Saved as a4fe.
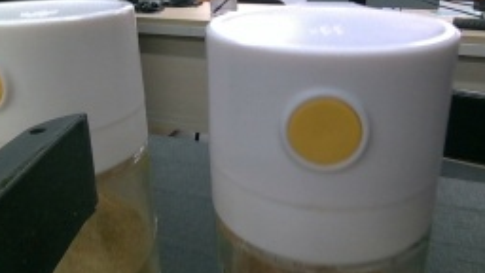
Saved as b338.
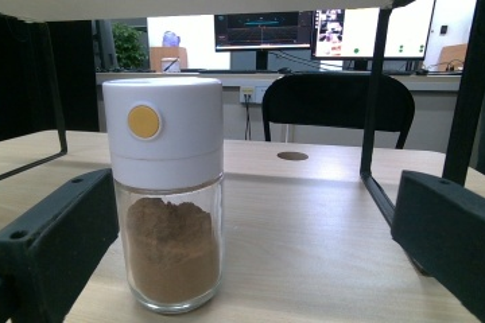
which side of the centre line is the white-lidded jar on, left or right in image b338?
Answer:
Left
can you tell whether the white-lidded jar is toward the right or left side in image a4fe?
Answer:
Right
